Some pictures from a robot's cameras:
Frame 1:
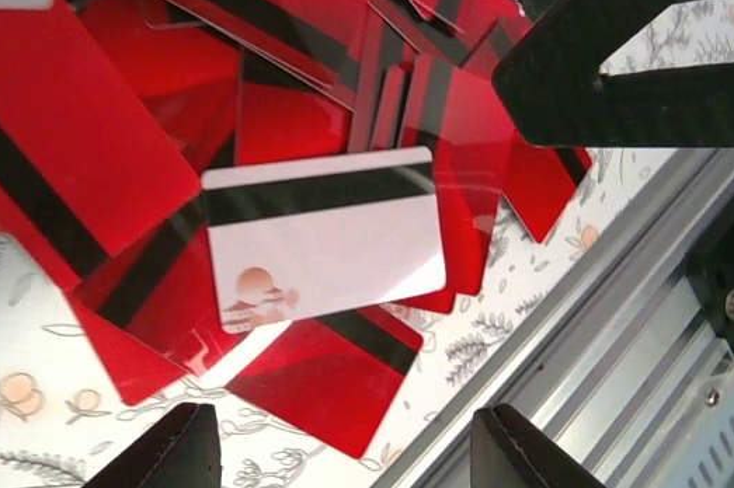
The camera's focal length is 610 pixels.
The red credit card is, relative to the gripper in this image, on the left.
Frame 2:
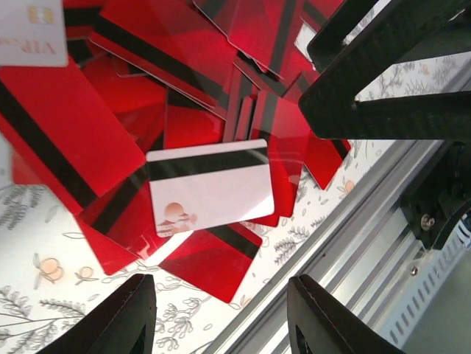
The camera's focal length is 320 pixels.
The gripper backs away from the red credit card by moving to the right.
